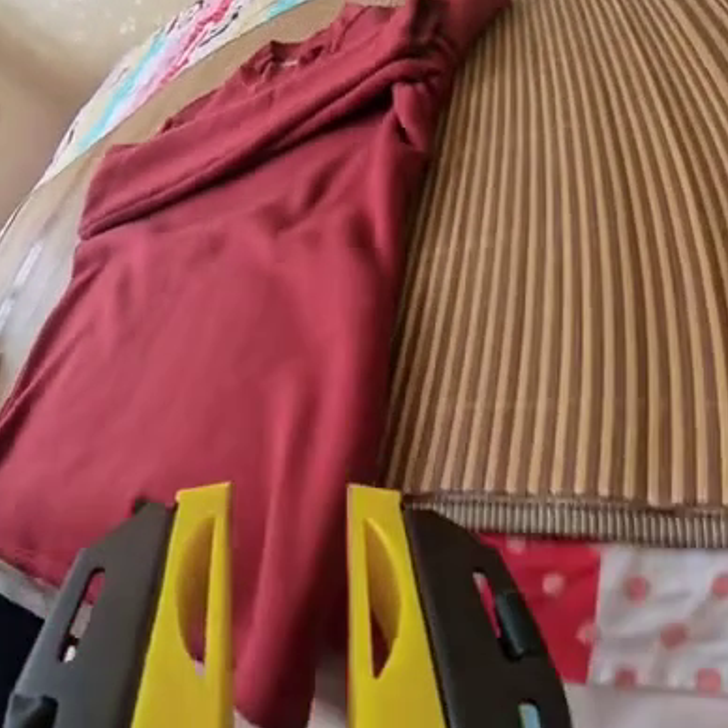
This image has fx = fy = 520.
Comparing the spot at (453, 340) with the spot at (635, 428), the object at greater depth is the spot at (453, 340).
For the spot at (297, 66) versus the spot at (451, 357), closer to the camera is the spot at (451, 357).
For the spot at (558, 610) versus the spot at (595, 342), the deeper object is the spot at (595, 342).
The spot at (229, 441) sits 323mm from the camera.
